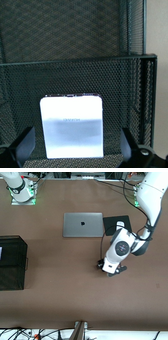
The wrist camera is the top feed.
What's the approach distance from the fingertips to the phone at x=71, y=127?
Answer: 1.5 cm
